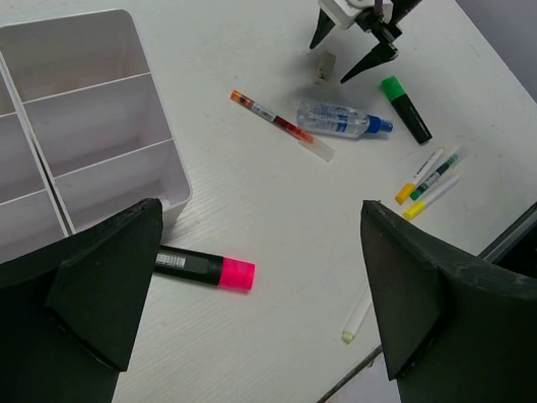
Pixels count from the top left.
What forward distance along the gripper's axis separates the fingertips from the pink highlighter?
A) 8 in
B) 13 in
C) 5 in
D) 3 in
D) 3 in
How far do the arm's fingertips sit from the white stick at (349, 332)?
A) 3 in
B) 6 in
C) 25 in
D) 12 in
D) 12 in
do i go right to grab the pink highlighter?
A) No
B) Yes
A) No
